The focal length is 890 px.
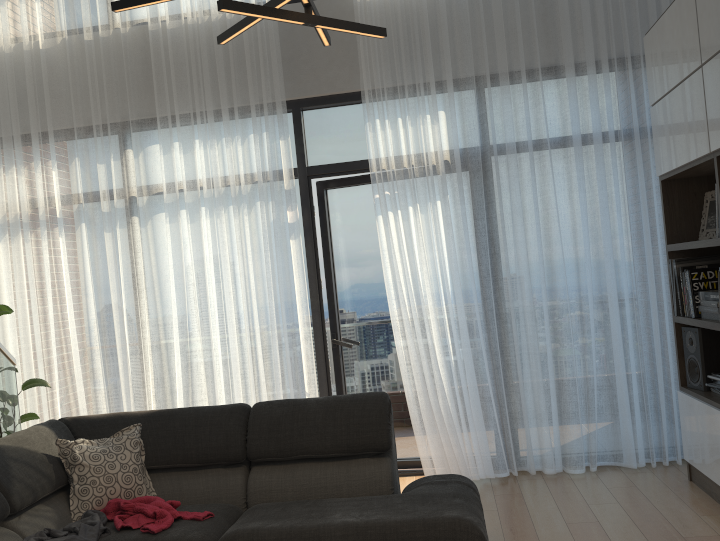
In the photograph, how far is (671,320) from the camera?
18.0ft

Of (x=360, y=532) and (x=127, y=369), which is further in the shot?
(x=127, y=369)

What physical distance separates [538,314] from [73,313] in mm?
2951

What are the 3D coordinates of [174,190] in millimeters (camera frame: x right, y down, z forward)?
(-1188, -511, 5623)

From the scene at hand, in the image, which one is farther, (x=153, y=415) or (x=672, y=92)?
(x=672, y=92)

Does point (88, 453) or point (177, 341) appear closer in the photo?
point (88, 453)

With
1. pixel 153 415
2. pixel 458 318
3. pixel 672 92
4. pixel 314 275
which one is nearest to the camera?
pixel 153 415

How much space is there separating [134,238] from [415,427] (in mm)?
2211

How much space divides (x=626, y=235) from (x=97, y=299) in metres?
3.34

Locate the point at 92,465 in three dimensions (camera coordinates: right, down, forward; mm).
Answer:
(-1135, 826, 3691)

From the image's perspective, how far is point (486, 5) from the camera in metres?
5.53

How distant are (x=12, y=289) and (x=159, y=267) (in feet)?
3.22

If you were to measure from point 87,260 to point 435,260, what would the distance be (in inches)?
90.1

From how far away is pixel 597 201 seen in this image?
5.36 meters

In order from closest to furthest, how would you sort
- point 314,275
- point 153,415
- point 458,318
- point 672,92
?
point 153,415, point 672,92, point 458,318, point 314,275

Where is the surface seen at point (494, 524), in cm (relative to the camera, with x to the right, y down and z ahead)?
(67, 127, 445)

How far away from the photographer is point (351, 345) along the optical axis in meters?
5.87

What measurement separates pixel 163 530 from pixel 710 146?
2.85m

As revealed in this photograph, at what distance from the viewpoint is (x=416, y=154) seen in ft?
17.8

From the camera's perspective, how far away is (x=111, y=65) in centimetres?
566

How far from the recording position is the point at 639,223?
17.9 ft

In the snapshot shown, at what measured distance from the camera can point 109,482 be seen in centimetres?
368

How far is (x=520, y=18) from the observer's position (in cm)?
543
